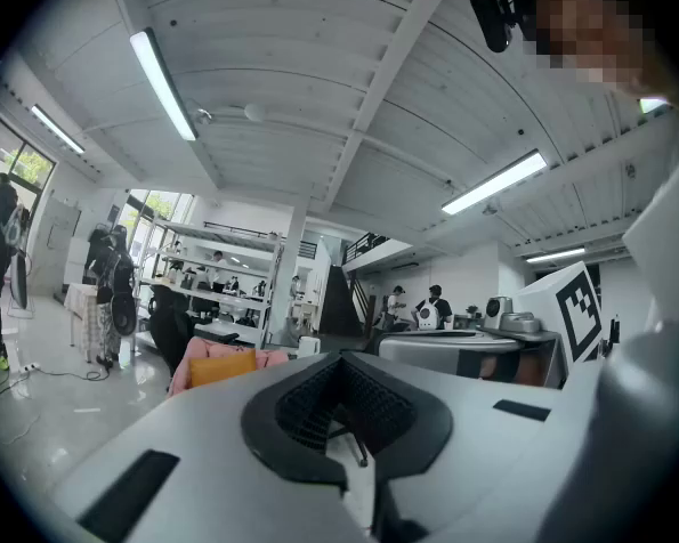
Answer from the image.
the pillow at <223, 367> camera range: 783 mm
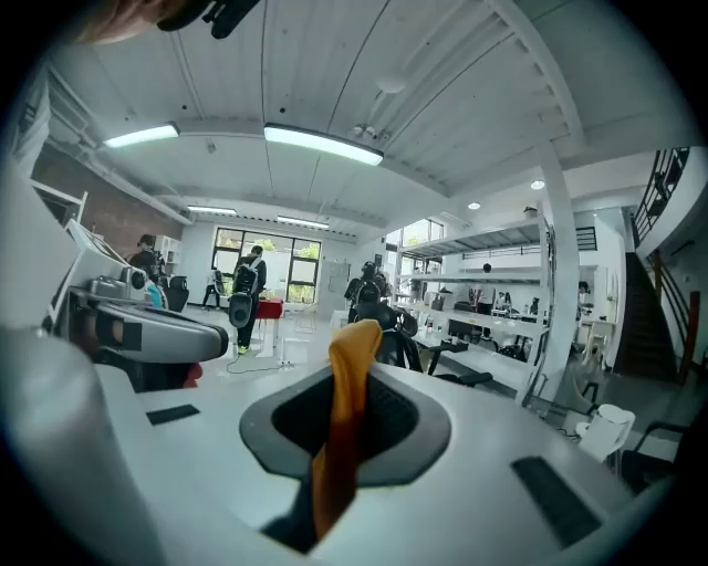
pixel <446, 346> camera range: 1472 mm
